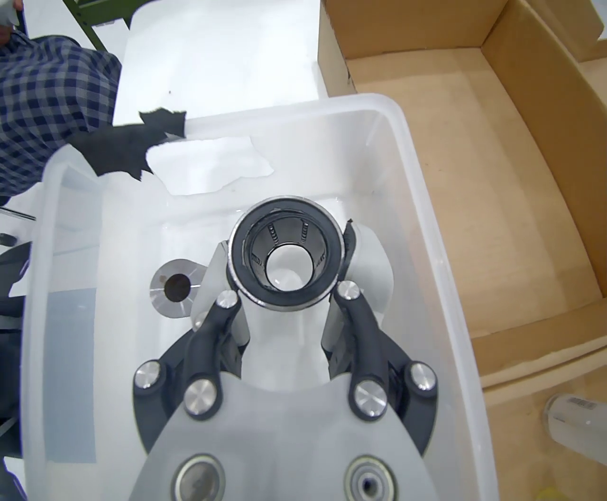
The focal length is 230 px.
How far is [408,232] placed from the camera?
4.38 inches

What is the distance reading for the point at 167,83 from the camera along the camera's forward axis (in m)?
0.257

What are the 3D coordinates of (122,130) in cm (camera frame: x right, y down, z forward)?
(-9.2, -5.9, 11.7)

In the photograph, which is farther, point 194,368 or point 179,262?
point 179,262

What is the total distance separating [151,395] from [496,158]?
0.306 m

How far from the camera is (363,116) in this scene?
0.122 m

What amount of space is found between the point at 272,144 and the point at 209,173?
6.3cm

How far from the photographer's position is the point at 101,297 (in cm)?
19.2

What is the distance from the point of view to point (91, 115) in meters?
0.296

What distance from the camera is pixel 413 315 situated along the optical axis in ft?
0.384

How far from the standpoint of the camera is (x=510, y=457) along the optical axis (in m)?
0.145

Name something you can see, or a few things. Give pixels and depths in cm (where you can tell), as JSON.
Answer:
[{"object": "black-rimmed cylindrical bearing", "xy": [284, 229]}, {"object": "small metal disc", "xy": [174, 286], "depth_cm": 14.7}]

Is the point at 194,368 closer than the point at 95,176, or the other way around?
the point at 194,368

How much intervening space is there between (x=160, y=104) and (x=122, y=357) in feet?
0.857

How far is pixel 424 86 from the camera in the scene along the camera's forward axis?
0.764 feet

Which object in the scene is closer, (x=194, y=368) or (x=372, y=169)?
(x=194, y=368)

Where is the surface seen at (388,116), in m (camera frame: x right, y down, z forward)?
(0.049, -0.065, 0.116)

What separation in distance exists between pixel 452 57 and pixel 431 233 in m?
0.280
